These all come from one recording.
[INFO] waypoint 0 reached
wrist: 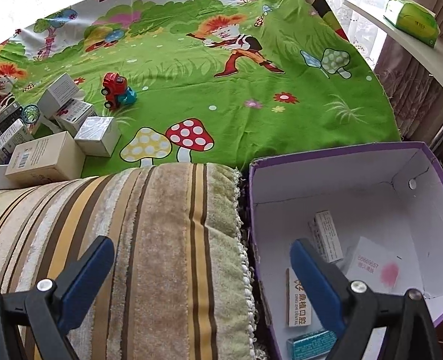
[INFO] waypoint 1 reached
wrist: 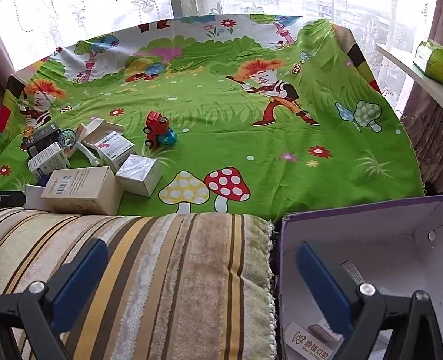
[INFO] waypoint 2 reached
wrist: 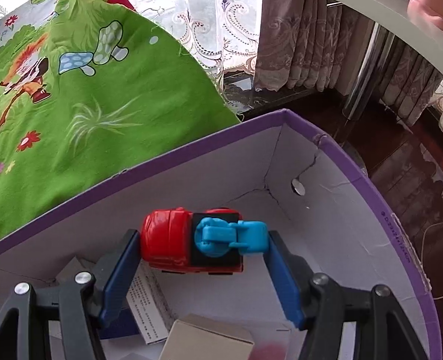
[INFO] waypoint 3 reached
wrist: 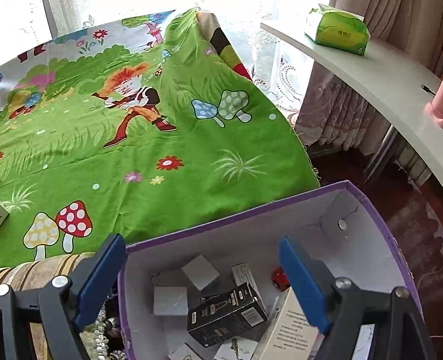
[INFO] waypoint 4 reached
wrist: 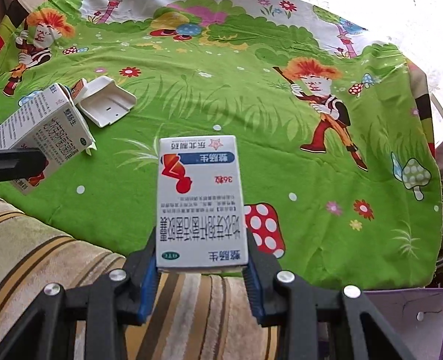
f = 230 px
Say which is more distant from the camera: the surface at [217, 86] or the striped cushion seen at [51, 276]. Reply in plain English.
Seen from the camera, of the surface at [217, 86] and the striped cushion seen at [51, 276] the further one is the surface at [217, 86].
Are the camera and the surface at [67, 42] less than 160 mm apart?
Nope
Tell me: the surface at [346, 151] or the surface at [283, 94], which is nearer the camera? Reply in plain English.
Looking at the surface at [346, 151] and the surface at [283, 94], what sits nearer the lens is the surface at [346, 151].
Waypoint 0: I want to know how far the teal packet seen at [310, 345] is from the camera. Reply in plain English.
The teal packet seen at [310, 345] has a depth from the camera of 204 mm.
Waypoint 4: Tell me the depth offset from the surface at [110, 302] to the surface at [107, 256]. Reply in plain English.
Depth-wise, the surface at [107, 256] exceeds the surface at [110, 302] by 88 mm.
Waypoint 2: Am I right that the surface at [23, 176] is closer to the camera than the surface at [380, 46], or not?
Yep
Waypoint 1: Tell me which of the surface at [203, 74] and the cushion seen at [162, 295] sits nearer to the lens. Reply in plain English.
Looking at the surface at [203, 74] and the cushion seen at [162, 295], the camera sits closer to the cushion seen at [162, 295].
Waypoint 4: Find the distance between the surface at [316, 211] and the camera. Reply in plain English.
The camera's distance to the surface at [316, 211] comes out to 235 mm.
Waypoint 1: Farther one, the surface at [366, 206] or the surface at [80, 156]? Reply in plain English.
From the camera's viewpoint, the farther of the surface at [366, 206] and the surface at [80, 156] is the surface at [80, 156].
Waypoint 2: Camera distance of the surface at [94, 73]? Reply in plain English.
By my estimate, the surface at [94, 73] is 189 mm from the camera.
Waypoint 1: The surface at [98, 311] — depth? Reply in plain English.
The surface at [98, 311] is at a depth of 110 mm.
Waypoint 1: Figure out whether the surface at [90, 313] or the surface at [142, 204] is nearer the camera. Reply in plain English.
Of the surface at [90, 313] and the surface at [142, 204], the one nearer the lens is the surface at [90, 313].
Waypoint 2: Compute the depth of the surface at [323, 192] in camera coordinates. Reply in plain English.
The camera sees the surface at [323, 192] at a depth of 168 mm.
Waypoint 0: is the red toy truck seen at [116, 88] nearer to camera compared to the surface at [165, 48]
Yep
